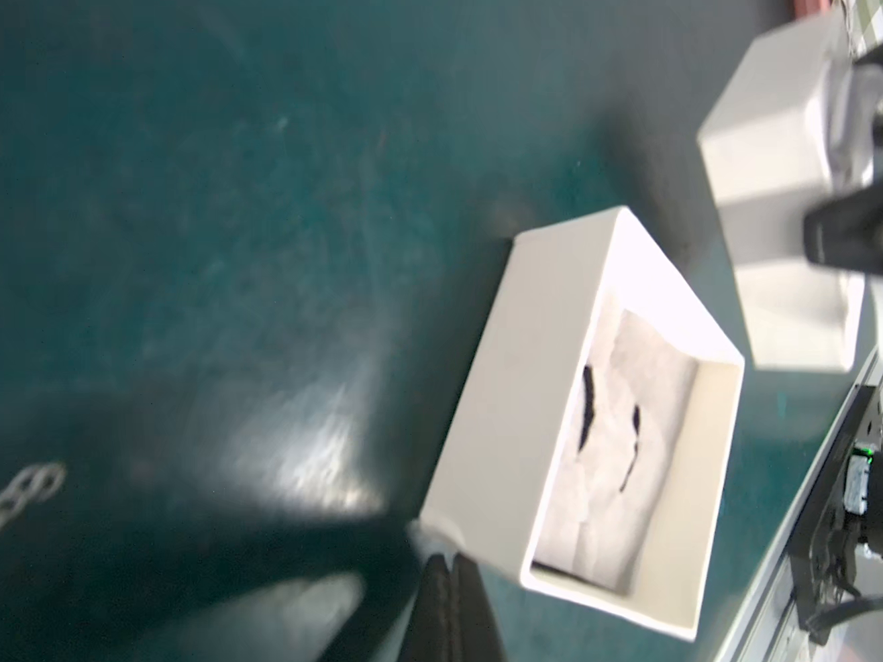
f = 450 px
Still short of the white cardboard jewelry box located at column 586, row 261 after the jaws advance 1cm straight ahead? Yes
Sideways and up-down adjustment to point the claw at the white cardboard jewelry box located at column 586, row 261, in centimetres? A rough figure will do. Right 3cm, up 6cm
